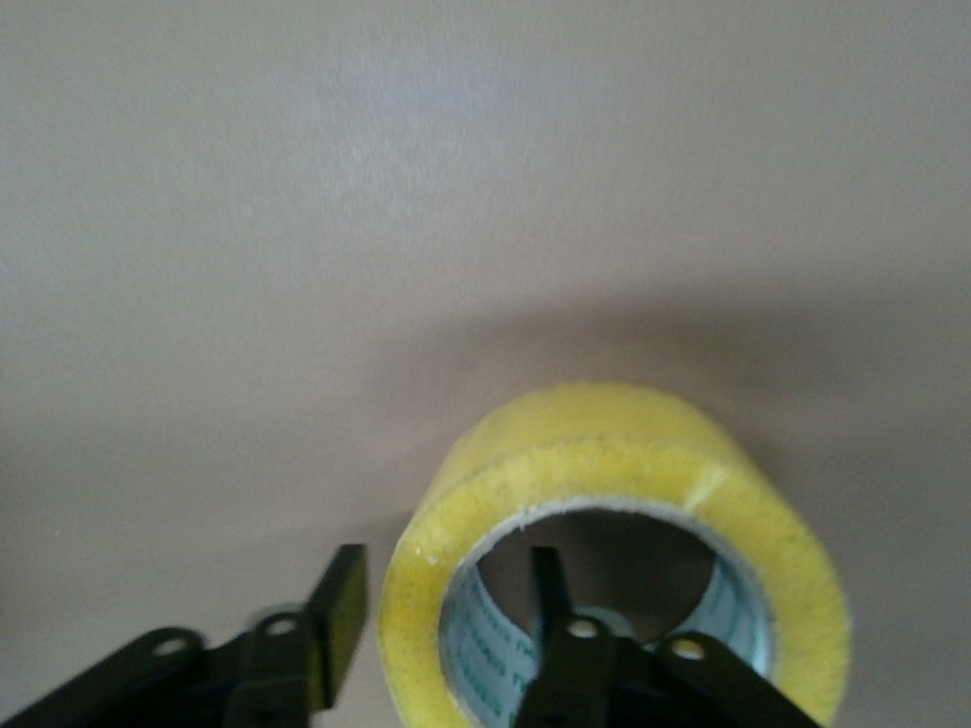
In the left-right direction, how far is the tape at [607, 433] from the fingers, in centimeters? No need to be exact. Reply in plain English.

The TCP must translate sideways to align with the tape at [607, 433], by 4 cm right.

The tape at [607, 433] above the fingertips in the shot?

Yes.

